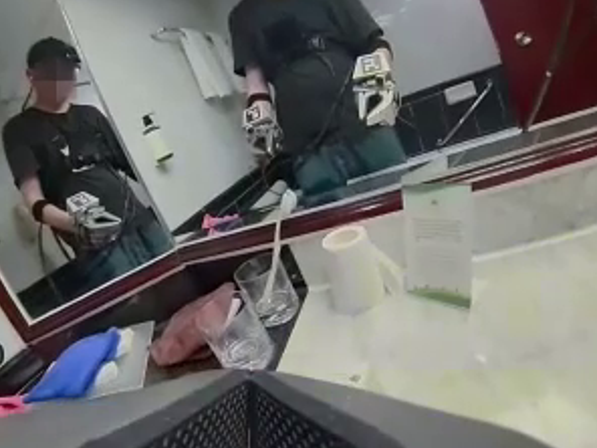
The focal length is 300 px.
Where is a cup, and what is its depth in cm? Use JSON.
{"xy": [239, 338], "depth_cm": 36.8}
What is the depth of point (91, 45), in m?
0.868
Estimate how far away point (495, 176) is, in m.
0.326
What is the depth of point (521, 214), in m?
0.327
